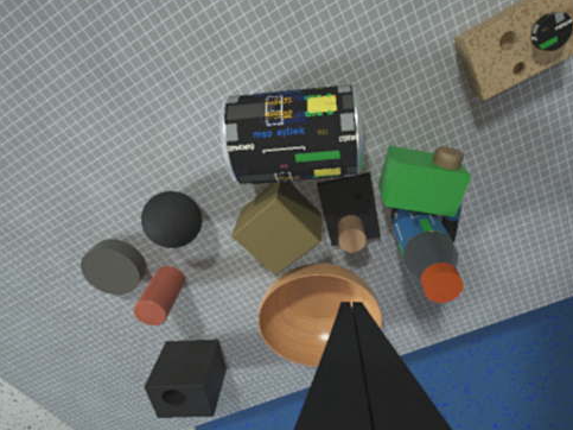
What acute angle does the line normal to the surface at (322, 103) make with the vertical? ~53°.
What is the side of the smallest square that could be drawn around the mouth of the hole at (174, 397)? ~1.1 inches.
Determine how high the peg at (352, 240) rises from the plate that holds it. ~1.1 inches.
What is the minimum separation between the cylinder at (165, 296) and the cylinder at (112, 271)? ~0.4 inches.
